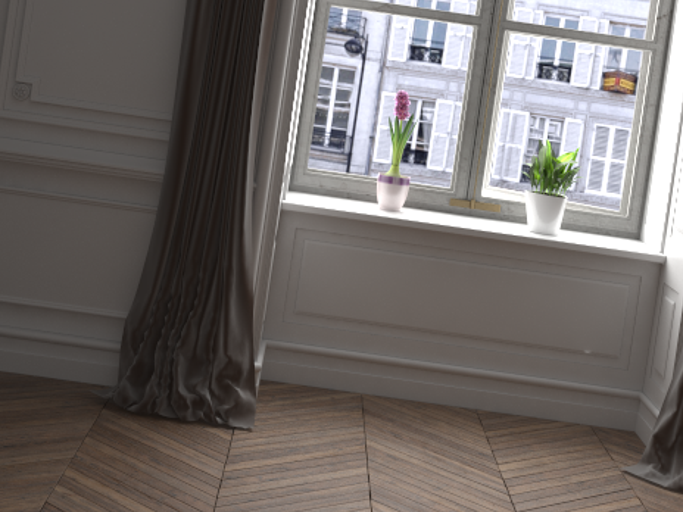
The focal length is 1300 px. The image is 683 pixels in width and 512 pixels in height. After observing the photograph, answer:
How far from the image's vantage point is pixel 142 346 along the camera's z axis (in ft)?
15.0

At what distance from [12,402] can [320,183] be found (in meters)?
1.55

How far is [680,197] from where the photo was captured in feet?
16.0

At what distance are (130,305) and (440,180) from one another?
3.83 m

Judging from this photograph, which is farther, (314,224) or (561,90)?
(561,90)

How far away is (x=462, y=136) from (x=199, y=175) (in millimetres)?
1255

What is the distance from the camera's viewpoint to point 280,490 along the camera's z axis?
395 centimetres

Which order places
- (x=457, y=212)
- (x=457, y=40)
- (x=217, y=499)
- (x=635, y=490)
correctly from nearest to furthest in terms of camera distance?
(x=217, y=499) < (x=635, y=490) < (x=457, y=212) < (x=457, y=40)

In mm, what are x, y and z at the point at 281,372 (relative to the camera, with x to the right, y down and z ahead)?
(-228, 439, 5101)

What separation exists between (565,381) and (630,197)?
0.81 m

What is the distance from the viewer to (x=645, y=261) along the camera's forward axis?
16.6 feet

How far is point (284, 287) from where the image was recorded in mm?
5064

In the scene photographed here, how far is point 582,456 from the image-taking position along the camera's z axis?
4.72 meters

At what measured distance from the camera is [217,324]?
4560 millimetres

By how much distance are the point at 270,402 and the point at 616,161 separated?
399 cm

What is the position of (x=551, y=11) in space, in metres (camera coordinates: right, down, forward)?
(1.32, -1.52, 8.02)

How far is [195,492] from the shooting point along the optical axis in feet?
12.6

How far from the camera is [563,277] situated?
507 centimetres

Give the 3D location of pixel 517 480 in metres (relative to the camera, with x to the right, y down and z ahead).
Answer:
(0.57, 0.71, 4.36)

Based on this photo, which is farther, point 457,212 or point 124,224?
point 457,212

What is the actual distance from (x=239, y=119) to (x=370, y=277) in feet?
3.01

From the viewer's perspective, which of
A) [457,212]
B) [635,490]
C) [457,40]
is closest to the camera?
[635,490]

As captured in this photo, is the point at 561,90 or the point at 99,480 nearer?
the point at 99,480
